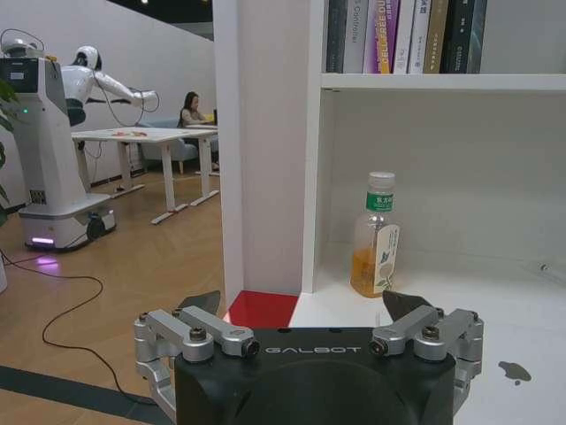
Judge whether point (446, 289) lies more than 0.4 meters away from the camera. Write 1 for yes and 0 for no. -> 1
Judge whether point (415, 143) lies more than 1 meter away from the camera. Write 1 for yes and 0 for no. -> 0
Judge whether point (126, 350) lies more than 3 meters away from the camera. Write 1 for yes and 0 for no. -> 0
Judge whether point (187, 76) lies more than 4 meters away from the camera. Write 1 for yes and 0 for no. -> 1
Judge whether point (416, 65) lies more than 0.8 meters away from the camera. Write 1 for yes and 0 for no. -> 0
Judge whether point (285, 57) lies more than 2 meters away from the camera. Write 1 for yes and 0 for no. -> 0
